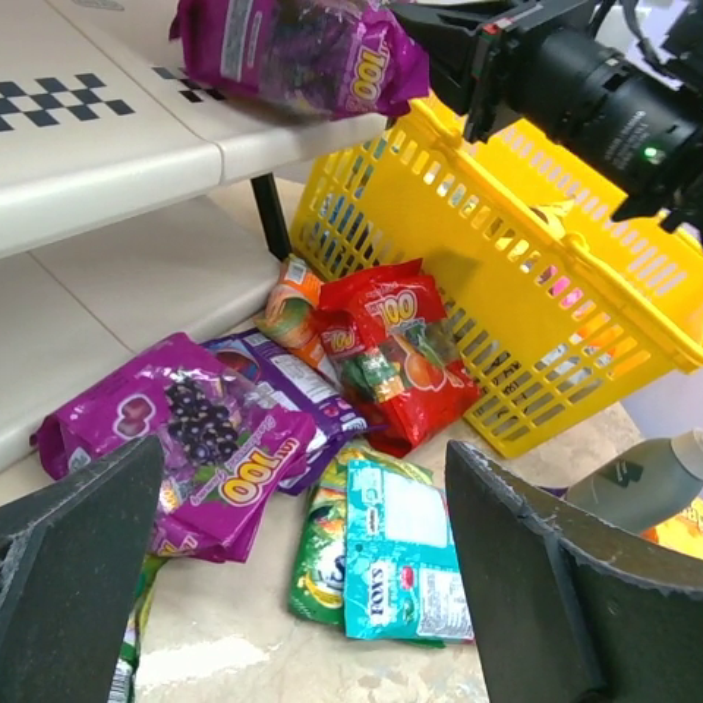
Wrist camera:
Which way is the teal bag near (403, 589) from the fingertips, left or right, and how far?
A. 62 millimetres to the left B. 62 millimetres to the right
B
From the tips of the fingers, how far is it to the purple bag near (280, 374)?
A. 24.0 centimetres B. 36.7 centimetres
B
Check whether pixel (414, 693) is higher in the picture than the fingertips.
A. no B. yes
A
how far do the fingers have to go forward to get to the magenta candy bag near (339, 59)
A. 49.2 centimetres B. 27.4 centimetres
B
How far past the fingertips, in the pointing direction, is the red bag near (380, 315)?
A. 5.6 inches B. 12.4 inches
B
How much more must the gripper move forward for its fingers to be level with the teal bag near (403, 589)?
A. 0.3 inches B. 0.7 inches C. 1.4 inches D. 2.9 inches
D
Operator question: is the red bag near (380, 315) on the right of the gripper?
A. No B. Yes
B
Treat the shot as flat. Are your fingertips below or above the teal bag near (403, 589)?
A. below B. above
B
